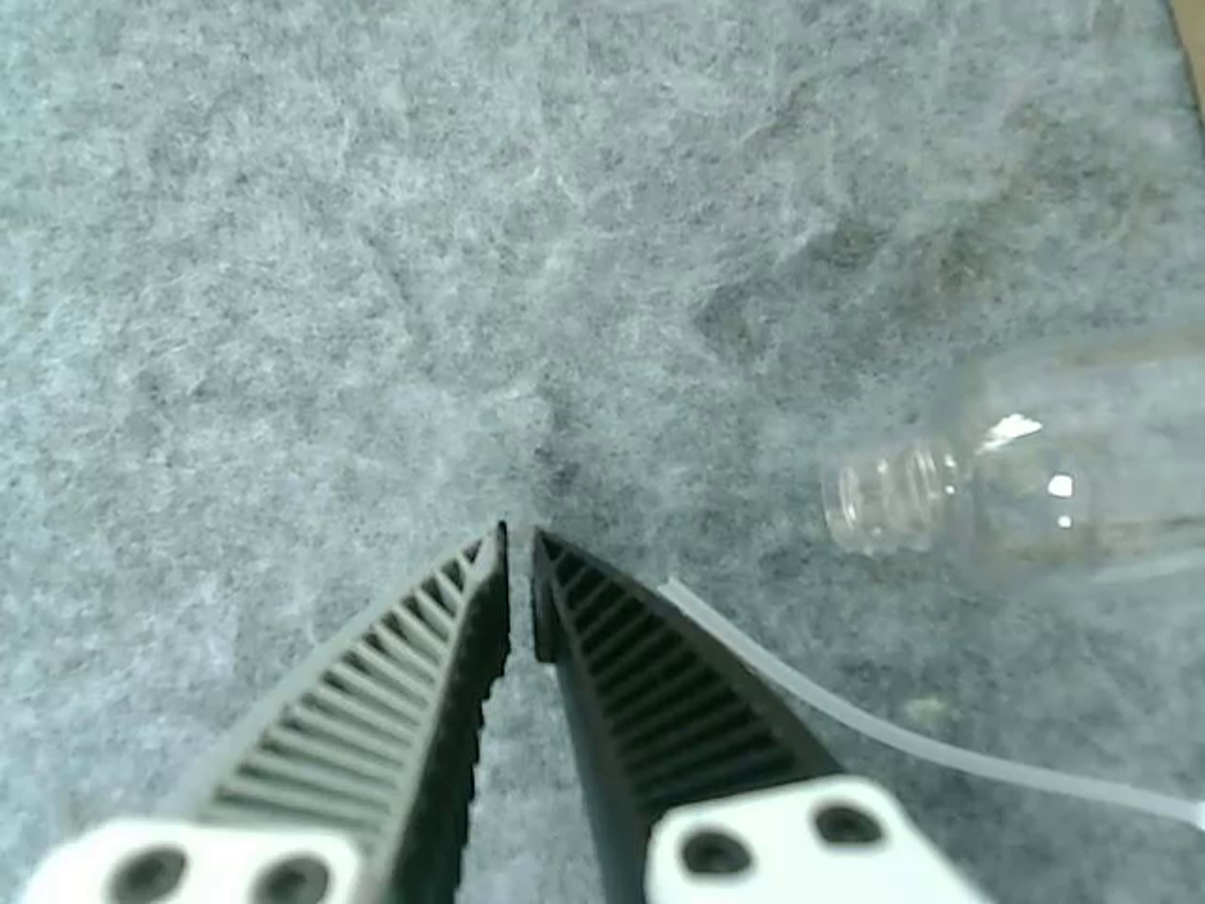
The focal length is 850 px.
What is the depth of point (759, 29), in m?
0.166
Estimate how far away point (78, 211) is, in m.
0.165
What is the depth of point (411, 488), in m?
0.165
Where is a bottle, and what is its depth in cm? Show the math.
Location: (1057, 456)
Edges: (1006, 352), (1033, 578)
Span in the image = sqrt((1033 - 1006)^2 + (578 - 352)^2) = 228 px
Actual span ≈ 4.2 cm
Depth = focal length * actual span / span in the image = 850 * 4.2 / 228 = 15.7 cm
